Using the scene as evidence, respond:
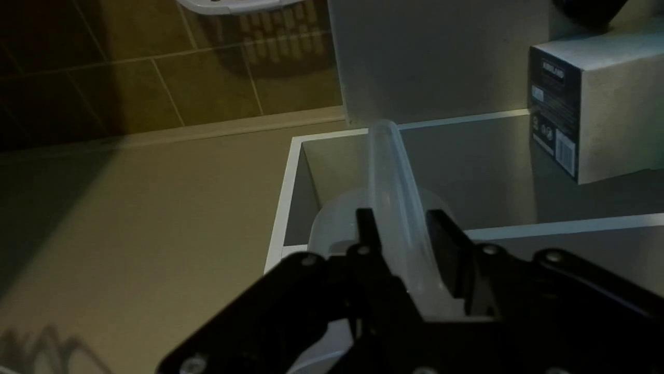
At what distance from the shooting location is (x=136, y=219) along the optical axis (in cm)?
106.4

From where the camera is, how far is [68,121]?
137.3 cm

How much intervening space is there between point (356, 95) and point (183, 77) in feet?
3.319

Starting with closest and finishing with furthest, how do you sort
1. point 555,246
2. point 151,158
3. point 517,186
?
point 555,246
point 517,186
point 151,158

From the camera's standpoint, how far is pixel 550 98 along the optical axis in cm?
37.3

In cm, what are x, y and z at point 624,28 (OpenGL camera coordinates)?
(27.4, 15.3, -36.1)

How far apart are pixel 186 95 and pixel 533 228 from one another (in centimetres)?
125.3

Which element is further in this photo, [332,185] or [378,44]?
[332,185]

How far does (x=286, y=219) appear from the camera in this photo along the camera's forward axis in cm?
36.9

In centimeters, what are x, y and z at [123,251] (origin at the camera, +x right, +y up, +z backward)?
(-53.9, -15.7, -97.2)

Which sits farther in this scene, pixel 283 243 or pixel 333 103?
pixel 333 103

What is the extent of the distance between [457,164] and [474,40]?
0.151m

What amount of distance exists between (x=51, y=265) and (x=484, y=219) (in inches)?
40.77

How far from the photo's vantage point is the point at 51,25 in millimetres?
1163

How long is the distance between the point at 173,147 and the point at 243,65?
15.30 inches

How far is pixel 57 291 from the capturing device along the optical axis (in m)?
0.894

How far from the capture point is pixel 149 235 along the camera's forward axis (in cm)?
100.6

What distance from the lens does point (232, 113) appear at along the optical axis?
135.9 cm

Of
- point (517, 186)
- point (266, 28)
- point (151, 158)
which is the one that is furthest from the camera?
point (151, 158)

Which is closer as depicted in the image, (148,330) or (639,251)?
(639,251)

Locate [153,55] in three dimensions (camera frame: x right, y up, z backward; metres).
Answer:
(-0.582, 0.430, -1.221)

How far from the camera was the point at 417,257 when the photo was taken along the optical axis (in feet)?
0.586

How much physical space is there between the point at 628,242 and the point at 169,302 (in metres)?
0.817
